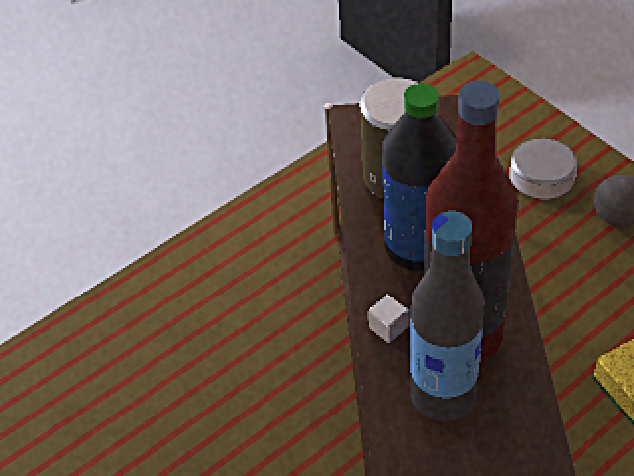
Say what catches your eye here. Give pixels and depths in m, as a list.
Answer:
- ball (621, 201): 1.375 m
- bottle (413, 173): 1.017 m

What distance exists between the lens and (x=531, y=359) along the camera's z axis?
1043mm

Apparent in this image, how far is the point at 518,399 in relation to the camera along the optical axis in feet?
3.335

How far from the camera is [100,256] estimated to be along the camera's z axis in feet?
8.362

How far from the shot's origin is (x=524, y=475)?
0.967 m

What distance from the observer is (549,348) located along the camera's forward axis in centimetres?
131.0

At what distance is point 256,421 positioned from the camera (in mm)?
1272

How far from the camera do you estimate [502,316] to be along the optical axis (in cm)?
101.4

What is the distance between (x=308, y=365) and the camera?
131.6 cm

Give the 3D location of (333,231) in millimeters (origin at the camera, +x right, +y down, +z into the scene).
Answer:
(22, -9, 1440)

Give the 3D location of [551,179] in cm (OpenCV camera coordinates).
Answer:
(30.0, -7.5, 143.6)
